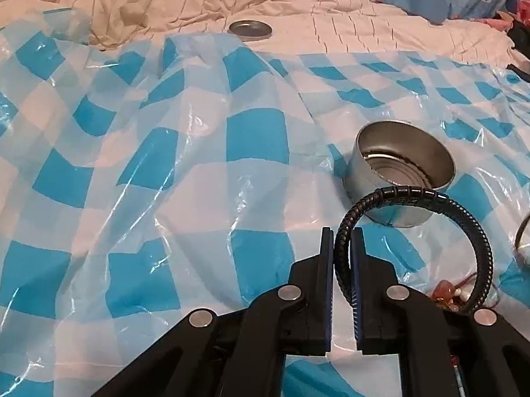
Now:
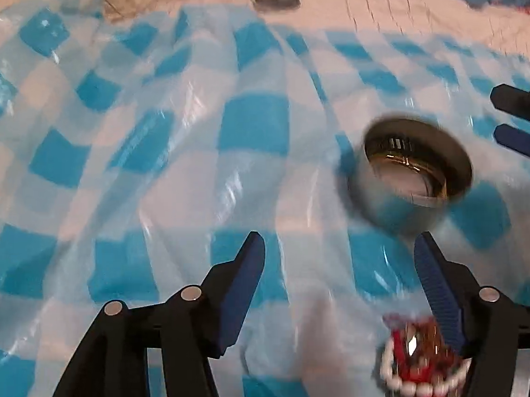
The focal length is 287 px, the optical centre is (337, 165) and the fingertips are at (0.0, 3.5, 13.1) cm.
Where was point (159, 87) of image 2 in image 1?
[158, 108]
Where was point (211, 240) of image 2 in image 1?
[230, 244]
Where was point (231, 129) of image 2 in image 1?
[236, 143]
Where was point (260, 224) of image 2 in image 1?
[272, 225]
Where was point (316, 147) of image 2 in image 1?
[311, 155]
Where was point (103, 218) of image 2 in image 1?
[117, 231]
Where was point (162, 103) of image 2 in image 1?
[164, 122]
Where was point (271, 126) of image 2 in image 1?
[272, 138]
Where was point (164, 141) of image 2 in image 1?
[171, 156]
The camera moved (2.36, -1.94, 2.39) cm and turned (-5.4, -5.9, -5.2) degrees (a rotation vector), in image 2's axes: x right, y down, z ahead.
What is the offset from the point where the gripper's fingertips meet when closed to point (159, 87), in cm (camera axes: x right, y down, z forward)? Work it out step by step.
Same point in image 1: (158, 108)
Lens distortion: too large to triangulate
Depth by eye ≈ 21.8 cm
Right of the camera ≈ -16.2 cm
Down from the camera ≈ -7.1 cm
Offset = (right, down, depth) - fingertips = (-16.2, -7.1, 21.8) - (0.0, 3.5, 13.1) = (-16.2, -10.6, 8.7) cm
Between the fingers? no
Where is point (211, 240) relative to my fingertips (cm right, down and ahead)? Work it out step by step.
Same point in image 1: (230, 244)
Lens distortion: too large to triangulate
Depth by eye ≈ 16.9 cm
Right of the camera ≈ -8.2 cm
Down from the camera ≈ 4.9 cm
Offset = (right, down, depth) - fingertips = (-8.2, 4.9, 16.9) - (0.0, 3.5, 13.1) = (-8.2, 1.4, 3.8) cm
Between the fingers? no
